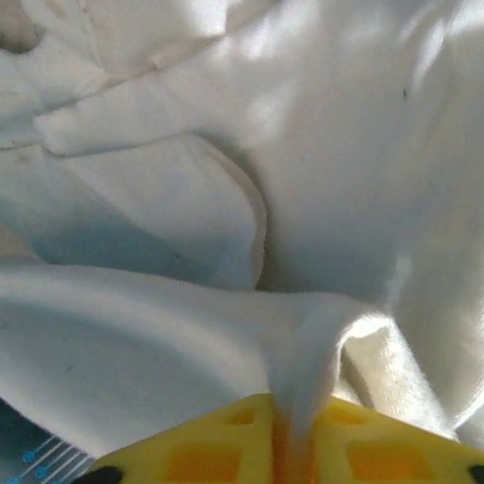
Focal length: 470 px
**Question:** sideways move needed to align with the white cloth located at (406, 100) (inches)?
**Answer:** 0.9 in to the right or so.

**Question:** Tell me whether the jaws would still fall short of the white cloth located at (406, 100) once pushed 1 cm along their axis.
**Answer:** yes

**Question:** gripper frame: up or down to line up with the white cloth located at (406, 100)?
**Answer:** You'd move up.

